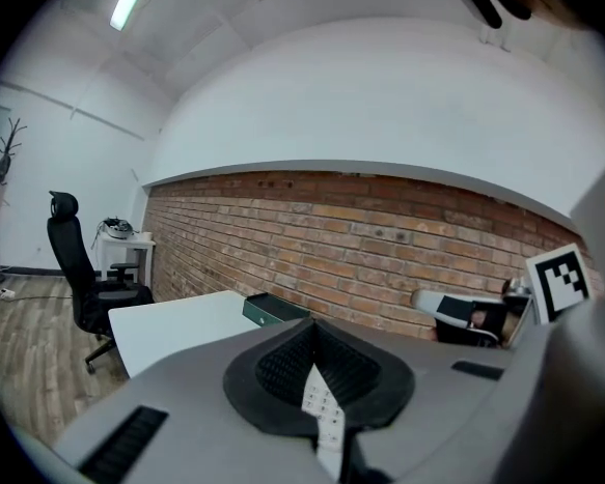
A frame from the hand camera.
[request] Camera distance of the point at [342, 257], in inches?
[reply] 24.7 in
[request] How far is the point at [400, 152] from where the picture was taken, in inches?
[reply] 17.2 in
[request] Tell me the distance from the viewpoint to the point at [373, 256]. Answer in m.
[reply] 0.580 m
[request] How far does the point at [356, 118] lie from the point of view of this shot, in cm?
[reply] 51.0 cm
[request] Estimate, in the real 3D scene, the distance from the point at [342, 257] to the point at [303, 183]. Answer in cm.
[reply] 40.0 cm
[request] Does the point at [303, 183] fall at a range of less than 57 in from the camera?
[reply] yes
